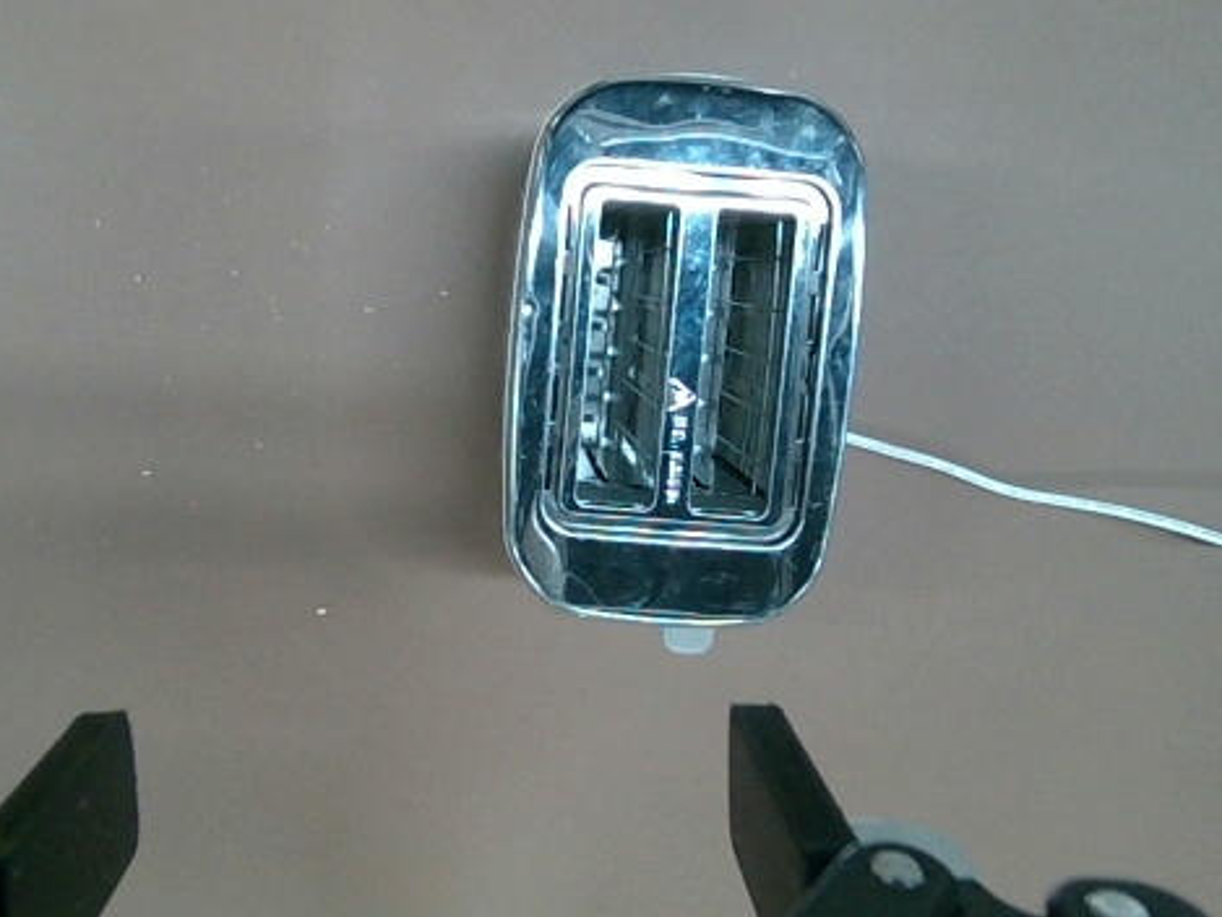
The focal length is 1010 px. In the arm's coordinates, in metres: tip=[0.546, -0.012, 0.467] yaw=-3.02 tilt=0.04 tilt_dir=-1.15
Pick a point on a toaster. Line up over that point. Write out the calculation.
Toaster: pixel (686, 384)
Where the gripper would land: (484, 396)
Error right in the image: about 0.095 m
Error up in the image: about 0.025 m
Image right, in the arm's axes = (cos(yaw), sin(yaw)) = (cos(-3.02), sin(-3.02)) = (-0.993, -0.121)
Image up, in the arm's axes = (-sin(yaw), cos(yaw)) = (0.121, -0.993)
Move = error right * image right + error up * image up = 0.095 * (-0.993, -0.121) + 0.025 * (0.121, -0.993) = (-0.091, -0.036) m
Target = tip + move = (0.546, -0.012) + (-0.091, -0.036) = (0.455, -0.048) m
Length of the move = sqrt((-0.091)^2 + (-0.036)^2) = 0.098 m
Lined up before moving (within 0.02 m)? 0.098 >= 0.02, so no
